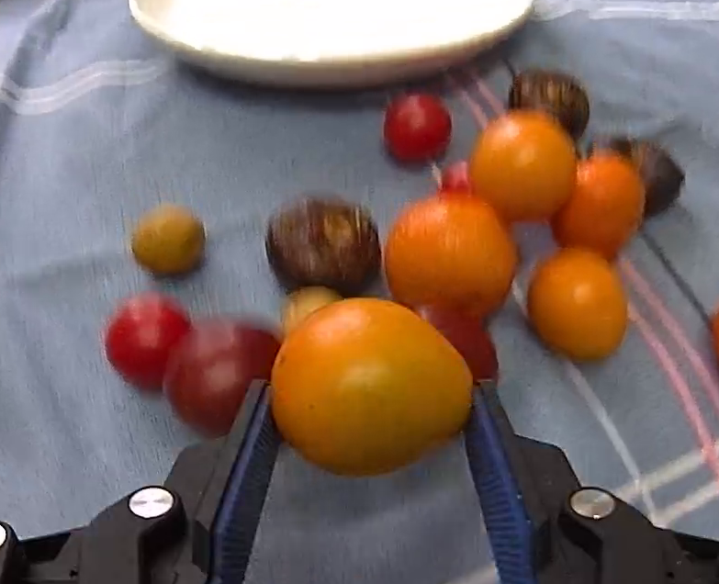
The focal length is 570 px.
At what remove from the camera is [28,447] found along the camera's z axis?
170 millimetres

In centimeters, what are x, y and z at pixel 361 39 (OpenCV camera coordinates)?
(0.1, -14.4, 30.1)

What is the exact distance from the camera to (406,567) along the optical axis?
0.153 meters

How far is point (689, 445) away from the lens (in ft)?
0.556

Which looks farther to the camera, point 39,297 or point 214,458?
point 39,297

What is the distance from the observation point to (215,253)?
0.724 ft

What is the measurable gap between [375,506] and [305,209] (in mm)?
108

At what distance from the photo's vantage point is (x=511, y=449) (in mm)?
96

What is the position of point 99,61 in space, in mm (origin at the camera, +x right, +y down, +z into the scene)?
(-163, -140, 303)

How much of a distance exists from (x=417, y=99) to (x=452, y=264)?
3.93 inches

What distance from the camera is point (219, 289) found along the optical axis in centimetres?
21.1

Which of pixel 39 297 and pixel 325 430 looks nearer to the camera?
pixel 325 430

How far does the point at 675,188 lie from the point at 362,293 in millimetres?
148

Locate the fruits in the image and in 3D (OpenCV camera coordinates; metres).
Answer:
(522,170), at (0.054, -0.040, 0.180)

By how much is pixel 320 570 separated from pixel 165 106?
234 mm

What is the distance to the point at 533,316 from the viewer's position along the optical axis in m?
0.186

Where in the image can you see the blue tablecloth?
(11, 169)

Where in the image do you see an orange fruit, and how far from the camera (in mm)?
(369, 385), 103 mm

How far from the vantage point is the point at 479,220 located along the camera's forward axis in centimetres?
18.0

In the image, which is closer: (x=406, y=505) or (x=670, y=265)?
(x=406, y=505)
